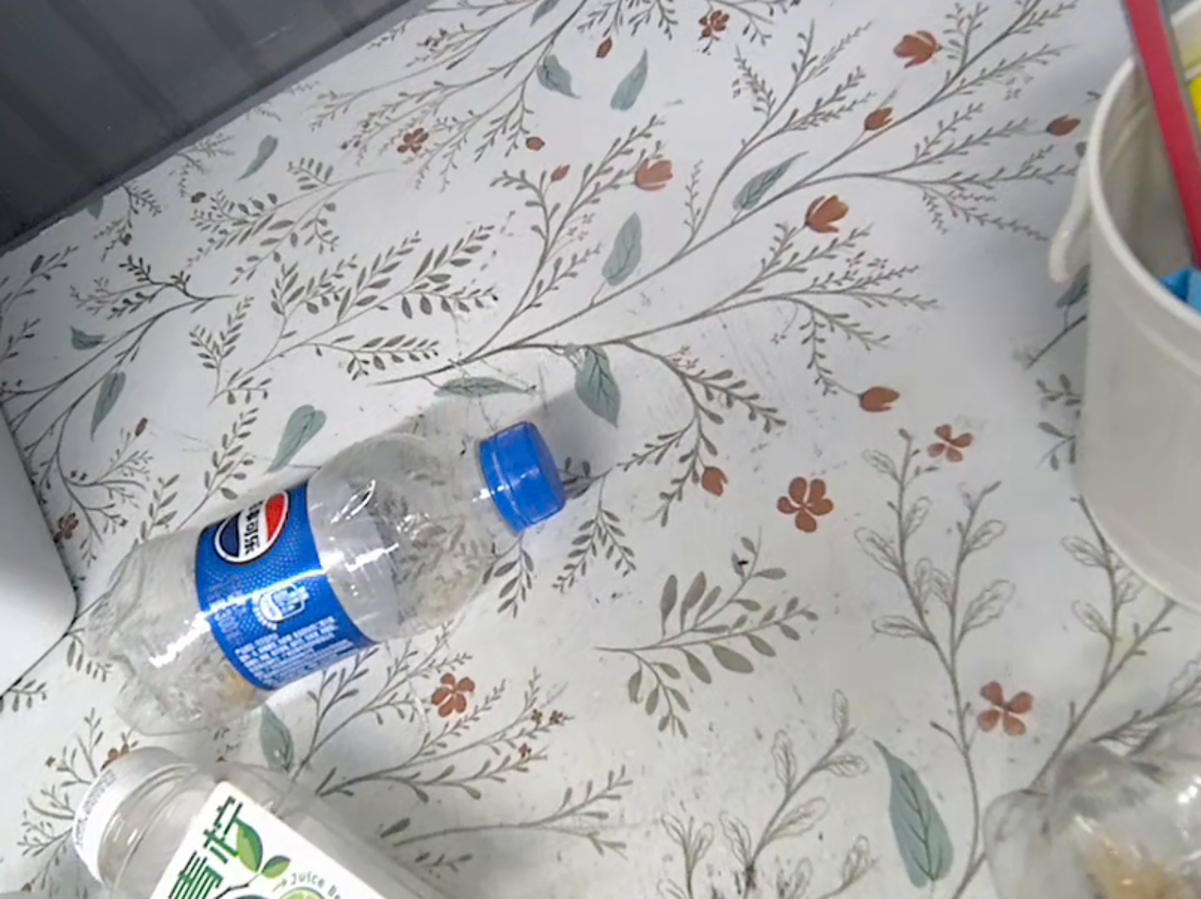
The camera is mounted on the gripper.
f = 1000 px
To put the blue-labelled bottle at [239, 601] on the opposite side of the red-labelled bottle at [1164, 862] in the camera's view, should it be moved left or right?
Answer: right
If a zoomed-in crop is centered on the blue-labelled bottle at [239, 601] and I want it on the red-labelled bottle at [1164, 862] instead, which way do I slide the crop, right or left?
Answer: right
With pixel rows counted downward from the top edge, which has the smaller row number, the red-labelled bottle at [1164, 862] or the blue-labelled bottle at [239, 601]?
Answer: the blue-labelled bottle
